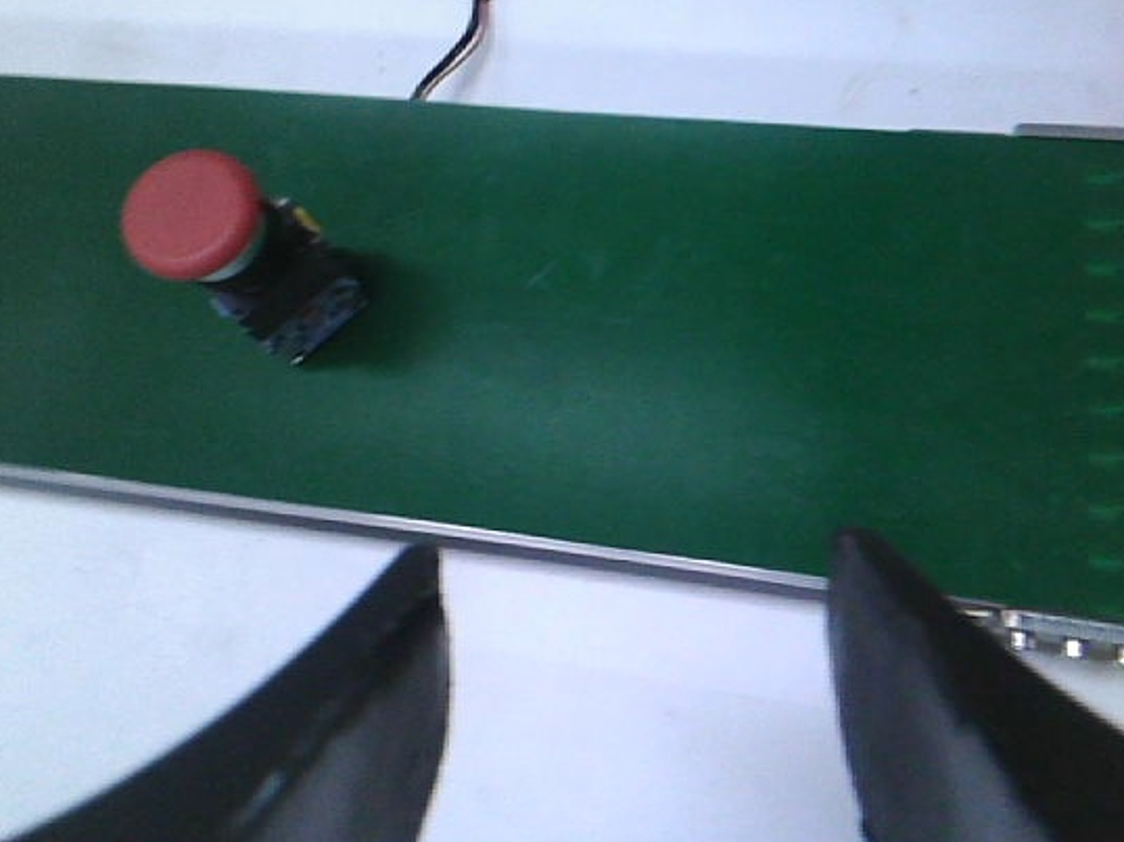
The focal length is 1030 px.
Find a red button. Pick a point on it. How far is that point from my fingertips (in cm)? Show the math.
Where the fingertips would meet: at (657, 617), depth ≈ 11.7 cm
Red button: at (193, 207), depth ≈ 28.1 cm
Forward = object depth − fingertip depth = 28.1 − 11.7 = 16.4 cm
Right of the fingertips ≈ -12.2 cm
Down from the fingertips ≈ -6.6 cm
Total distance = √(forward² + right² + down²) = √(16.4² + (-12.2)² + (-6.6)²) = 21.5 cm
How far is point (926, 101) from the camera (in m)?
0.417
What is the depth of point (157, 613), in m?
0.397
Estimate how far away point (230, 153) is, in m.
0.372
